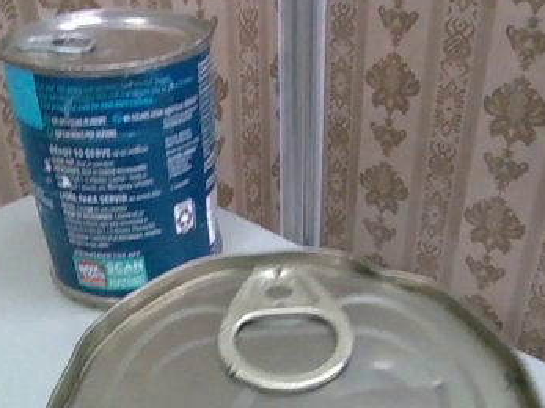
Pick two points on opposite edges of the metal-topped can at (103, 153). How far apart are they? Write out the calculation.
True size ≈ 7.7 cm
Endpoints: (30, 171), (215, 128)
Size in the image = sqrt((215 - 30)^2 + (171 - 128)^2) = 190 px
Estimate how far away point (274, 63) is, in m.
0.732
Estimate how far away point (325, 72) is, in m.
0.745
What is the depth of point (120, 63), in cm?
21.9
